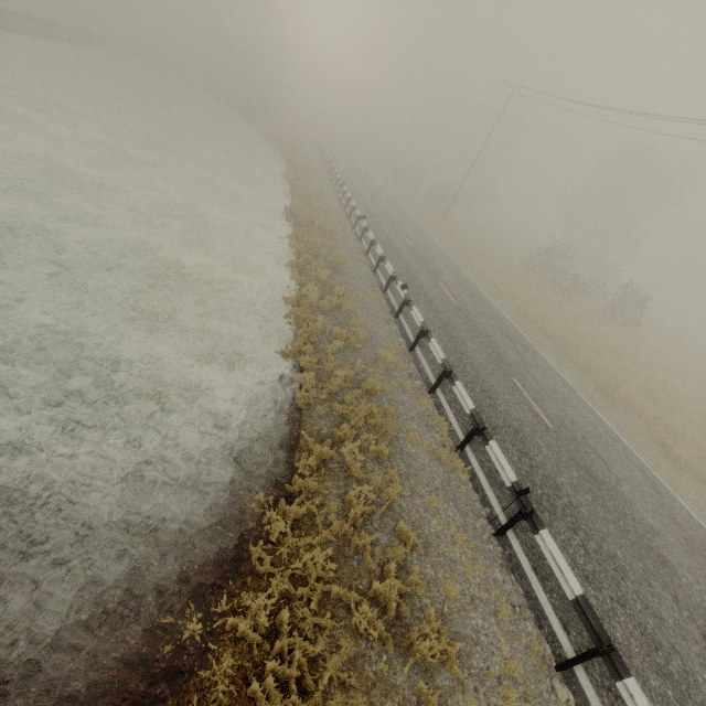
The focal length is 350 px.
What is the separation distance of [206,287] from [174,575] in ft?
28.1

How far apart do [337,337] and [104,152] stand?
1650 centimetres

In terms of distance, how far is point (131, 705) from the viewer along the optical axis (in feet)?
12.2

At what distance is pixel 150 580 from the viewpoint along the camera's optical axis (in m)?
4.66

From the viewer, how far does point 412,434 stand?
8203 mm

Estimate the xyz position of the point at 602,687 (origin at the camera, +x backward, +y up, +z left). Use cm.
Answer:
(-527, -500, -373)

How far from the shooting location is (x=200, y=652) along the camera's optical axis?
13.9 ft

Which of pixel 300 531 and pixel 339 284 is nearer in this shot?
pixel 300 531

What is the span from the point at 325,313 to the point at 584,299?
2734 cm

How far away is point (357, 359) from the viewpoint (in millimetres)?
10180

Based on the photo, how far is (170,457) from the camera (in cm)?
619

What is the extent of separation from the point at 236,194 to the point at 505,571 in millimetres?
20876

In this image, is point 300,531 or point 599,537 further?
point 599,537

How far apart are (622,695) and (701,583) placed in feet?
16.2

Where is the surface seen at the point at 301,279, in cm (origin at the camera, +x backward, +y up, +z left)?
(-1305, 271, 190)

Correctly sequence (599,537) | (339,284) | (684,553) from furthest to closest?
1. (339,284)
2. (684,553)
3. (599,537)

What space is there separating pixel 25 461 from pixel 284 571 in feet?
13.9

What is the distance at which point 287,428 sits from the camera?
7523 mm

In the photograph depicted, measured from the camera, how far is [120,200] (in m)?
13.9

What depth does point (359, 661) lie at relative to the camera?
15.1 ft

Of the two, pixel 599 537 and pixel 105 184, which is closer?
pixel 599 537

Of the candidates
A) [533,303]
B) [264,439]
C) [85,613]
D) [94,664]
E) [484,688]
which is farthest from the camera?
[533,303]
